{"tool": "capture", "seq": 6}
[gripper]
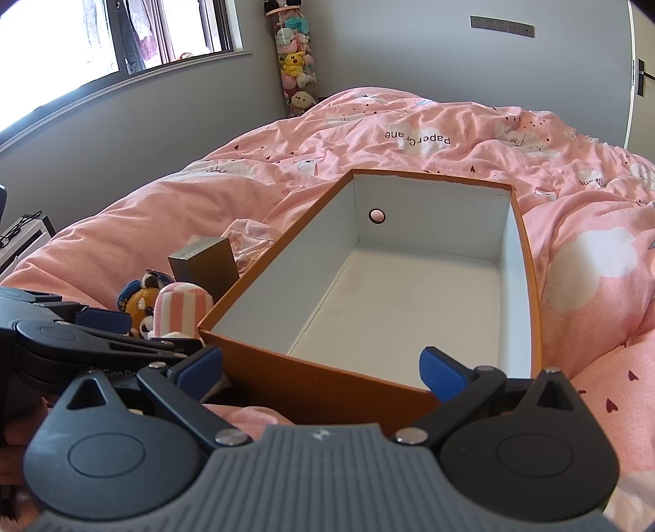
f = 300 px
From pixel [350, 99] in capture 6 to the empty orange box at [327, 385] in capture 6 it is 120.1 centimeters.
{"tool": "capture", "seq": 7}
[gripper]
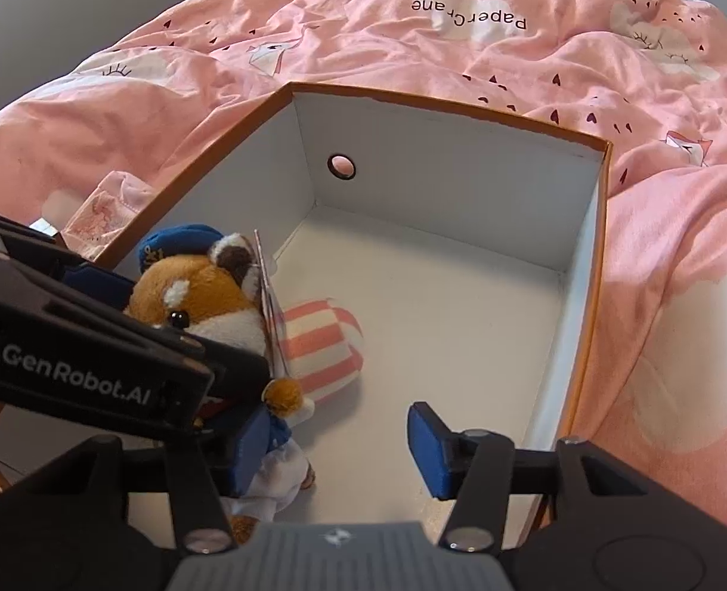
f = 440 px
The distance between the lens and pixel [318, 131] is 30.0 centimeters.
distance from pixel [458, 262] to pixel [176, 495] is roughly 26.9 centimeters
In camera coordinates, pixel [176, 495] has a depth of 6.5 centimeters.
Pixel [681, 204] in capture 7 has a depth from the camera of 26.3 centimeters.
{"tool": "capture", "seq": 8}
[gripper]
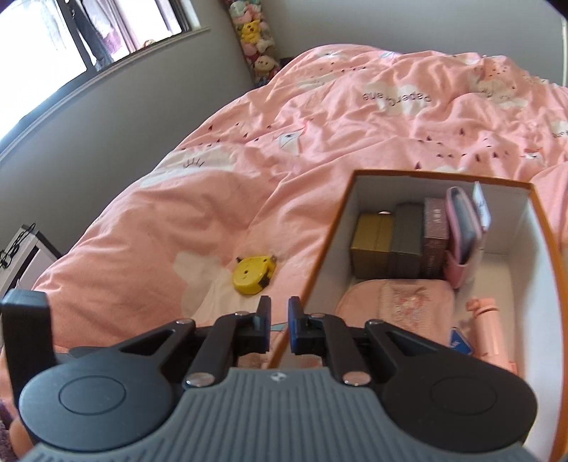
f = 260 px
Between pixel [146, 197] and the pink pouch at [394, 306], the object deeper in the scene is pixel [146, 197].
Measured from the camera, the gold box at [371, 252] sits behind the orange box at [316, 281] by 6.4 centimeters.
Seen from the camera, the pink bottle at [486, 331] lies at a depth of 17.6 centimeters.
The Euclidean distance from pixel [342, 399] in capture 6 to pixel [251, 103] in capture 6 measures 210.4 centimeters.
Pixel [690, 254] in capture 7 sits 23.3 centimeters from the camera.
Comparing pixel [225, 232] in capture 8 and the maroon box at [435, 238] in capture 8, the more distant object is pixel [225, 232] in capture 8.
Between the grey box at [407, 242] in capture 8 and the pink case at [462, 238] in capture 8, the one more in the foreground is the pink case.
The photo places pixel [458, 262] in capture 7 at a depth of 30.9 centimeters.
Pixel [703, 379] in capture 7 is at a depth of 16.7 centimeters.
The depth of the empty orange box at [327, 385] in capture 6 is 15.0 centimeters.
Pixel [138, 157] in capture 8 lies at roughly 132.9 centimeters from the camera.
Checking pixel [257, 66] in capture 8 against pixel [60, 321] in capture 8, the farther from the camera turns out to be pixel [257, 66] in capture 8.
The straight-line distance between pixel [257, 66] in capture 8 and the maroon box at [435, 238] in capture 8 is 209.6 centimeters.
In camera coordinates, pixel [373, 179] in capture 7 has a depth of 31.4 centimeters.
